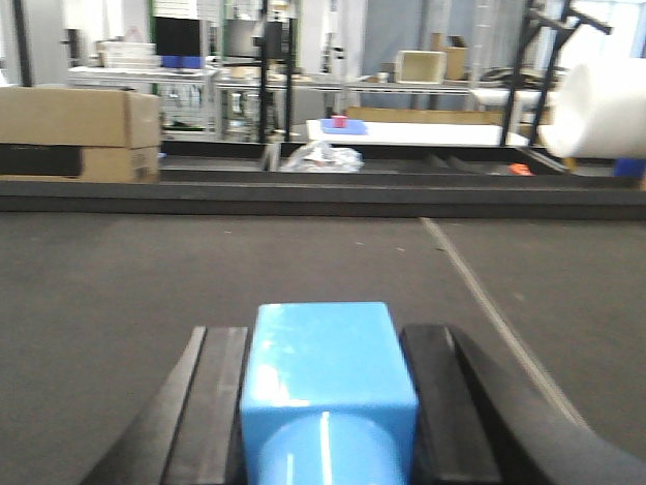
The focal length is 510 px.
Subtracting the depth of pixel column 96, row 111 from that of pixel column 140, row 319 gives -11.8 in.
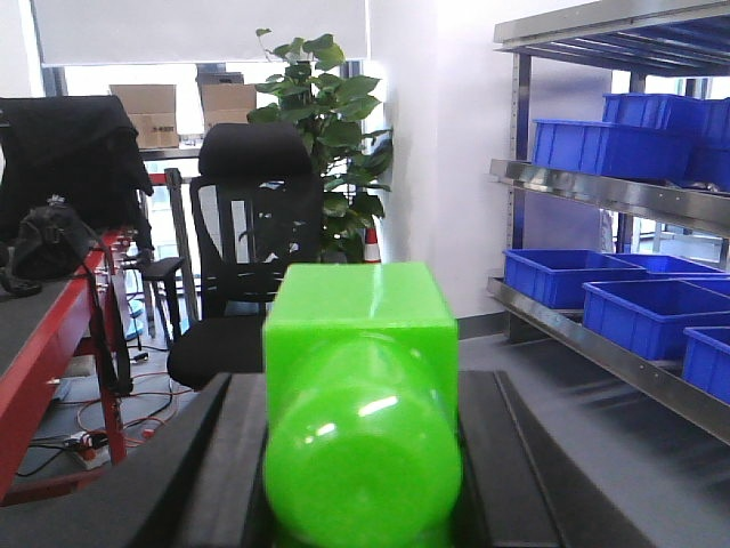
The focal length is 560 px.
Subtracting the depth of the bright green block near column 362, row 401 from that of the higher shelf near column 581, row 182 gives 69.0 in.
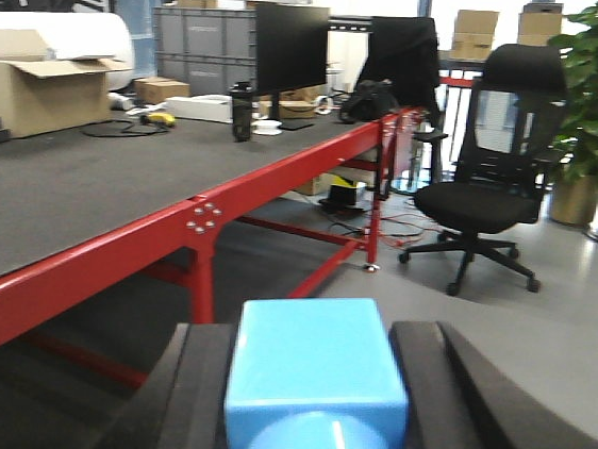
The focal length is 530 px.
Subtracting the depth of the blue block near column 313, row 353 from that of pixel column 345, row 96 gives 98.6 in.
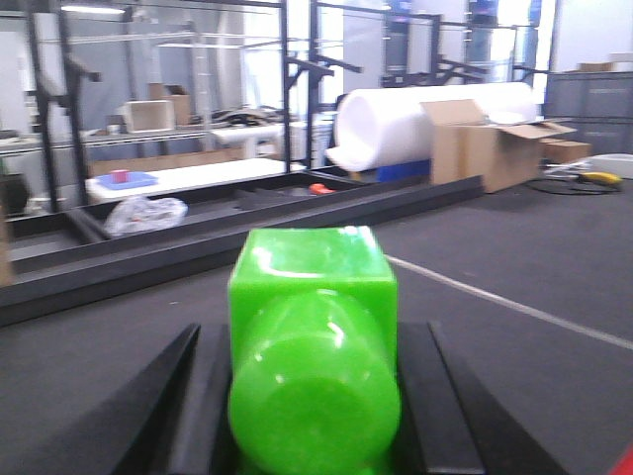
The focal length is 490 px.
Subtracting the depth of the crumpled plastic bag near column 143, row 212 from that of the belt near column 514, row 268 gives -24.2 in.
